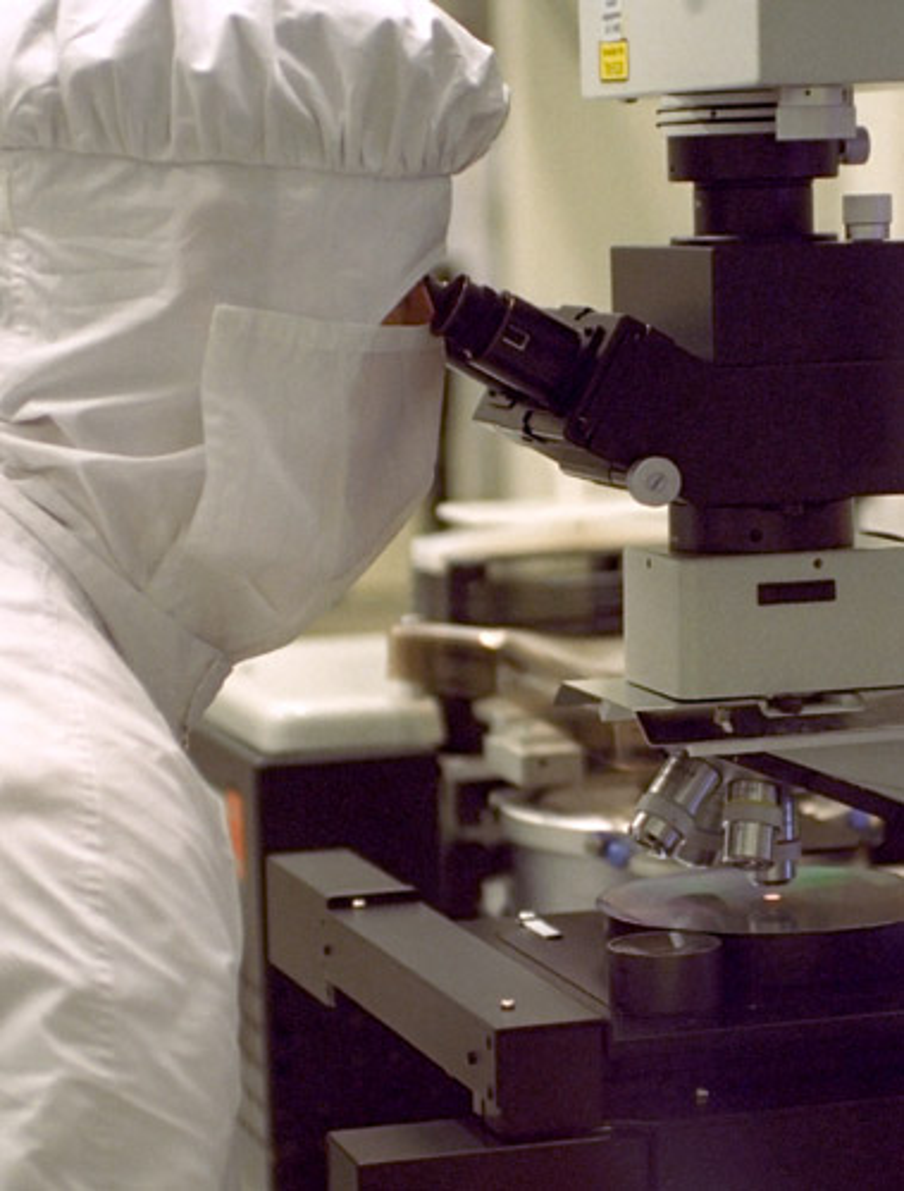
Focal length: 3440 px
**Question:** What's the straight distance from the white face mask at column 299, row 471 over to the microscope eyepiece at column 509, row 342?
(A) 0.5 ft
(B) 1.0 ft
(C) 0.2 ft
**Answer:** A

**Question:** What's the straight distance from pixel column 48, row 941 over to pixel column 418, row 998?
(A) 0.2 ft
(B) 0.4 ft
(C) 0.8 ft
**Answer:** C

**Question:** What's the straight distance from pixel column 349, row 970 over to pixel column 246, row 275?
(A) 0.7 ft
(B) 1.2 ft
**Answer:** B

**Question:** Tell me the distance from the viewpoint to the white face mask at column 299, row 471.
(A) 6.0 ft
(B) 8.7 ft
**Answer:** A

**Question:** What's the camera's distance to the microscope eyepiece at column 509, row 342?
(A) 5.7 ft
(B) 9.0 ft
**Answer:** A

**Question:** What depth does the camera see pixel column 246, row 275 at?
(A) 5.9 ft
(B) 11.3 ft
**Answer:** A

